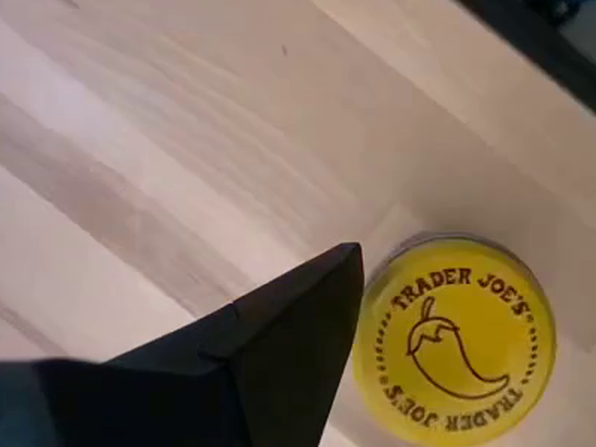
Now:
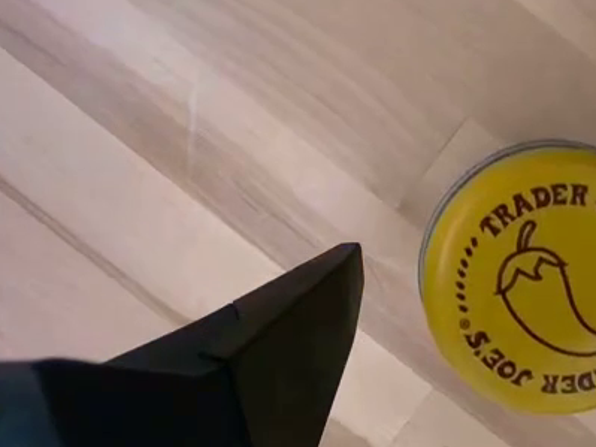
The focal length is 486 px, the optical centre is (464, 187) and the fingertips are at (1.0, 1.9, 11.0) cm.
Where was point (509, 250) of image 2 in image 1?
[415, 320]
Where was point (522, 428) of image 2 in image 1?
out of view
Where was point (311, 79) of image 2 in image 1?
[257, 165]
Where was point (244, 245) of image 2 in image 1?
[185, 316]
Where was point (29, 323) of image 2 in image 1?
out of view
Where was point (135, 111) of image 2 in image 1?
[87, 191]
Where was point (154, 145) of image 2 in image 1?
[103, 222]
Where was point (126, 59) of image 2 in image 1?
[82, 143]
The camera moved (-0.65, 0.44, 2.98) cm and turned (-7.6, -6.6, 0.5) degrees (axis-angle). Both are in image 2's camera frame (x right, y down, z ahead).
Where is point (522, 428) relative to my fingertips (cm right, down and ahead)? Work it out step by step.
Same point in image 1: out of view, so can't triangulate
Depth ≈ 19.2 cm
Right of the camera = (x - centre x) × depth / focal length = (522 - 464) × 19.2 / 486 = 2.3 cm
Down from the camera = (y - centre y) × depth / focal length = (428 - 187) × 19.2 / 486 = 9.5 cm
Offset = (right, down, depth) - fingertips = (2.3, 9.5, 19.2) - (1.0, 1.9, 11.0) = (1.3, 7.6, 8.2) cm
Would closing now pinch that exact spot? no
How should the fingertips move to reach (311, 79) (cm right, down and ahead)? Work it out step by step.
Same point in image 1: (257, 165)
Lens distortion: small
Without the rotation = (257, 165) rotated by (7.6, 6.6, -0.5) degrees = (317, 103)
Disparity in y = 103 - 79 = 24 px
Pixels from centre = 103 - 187 = -84 px
Depth = (focal length × move down - pixels from centre × move ahead) / disparity = (486 × 0.44 - (-84) × 2.98) / 24 = (213.84 - (-250.32)) / 24 = 464.16 / 24 = 19.3 cm
Right of the camera = (x - centre x) × depth / focal length = (311 - 464) × 19.3 / 486 = -6.1 cm
Down from the camera = (y - centre y) × depth / focal length = (79 - 187) × 19.3 / 486 = -4.3 cm
Offset = (right, down, depth) - fingertips = (-6.1, -4.3, 19.3) - (1.0, 1.9, 11.0) = (-7.1, -6.2, 8.3) cm
Would closing now pinch that exact spot? no
